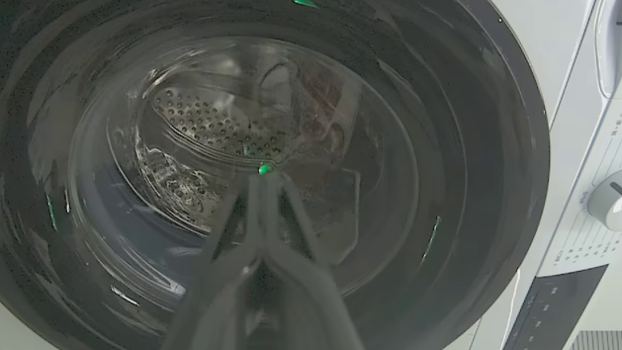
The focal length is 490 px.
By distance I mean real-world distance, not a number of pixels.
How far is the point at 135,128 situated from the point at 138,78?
0.227ft

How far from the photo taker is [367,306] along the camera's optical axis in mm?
481

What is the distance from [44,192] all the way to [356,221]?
287mm

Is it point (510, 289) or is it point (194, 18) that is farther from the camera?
point (510, 289)

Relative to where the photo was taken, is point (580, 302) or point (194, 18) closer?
point (194, 18)

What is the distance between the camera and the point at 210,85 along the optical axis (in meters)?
0.416

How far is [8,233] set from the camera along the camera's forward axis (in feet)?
1.325

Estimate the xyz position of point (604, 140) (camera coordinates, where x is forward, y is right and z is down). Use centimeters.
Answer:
(43.0, 25.0, -3.0)

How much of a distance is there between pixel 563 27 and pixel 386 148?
15.6 cm

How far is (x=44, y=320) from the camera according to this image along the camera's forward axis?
45.2 cm

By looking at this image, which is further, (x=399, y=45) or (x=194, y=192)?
(x=194, y=192)

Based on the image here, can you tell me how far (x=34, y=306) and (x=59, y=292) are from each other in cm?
2.8

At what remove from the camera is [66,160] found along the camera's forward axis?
15.68 inches

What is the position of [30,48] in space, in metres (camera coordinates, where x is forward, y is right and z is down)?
(0.321, -0.197, -0.089)

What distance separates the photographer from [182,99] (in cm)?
42.4

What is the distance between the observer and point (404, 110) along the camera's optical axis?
37.4 cm

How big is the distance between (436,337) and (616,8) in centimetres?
31.6

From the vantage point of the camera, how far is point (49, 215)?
413 millimetres

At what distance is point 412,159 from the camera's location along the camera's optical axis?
0.404 meters

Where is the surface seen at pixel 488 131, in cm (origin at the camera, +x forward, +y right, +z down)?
(36.4, 12.9, -3.3)

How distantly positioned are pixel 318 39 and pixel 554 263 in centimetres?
35.9
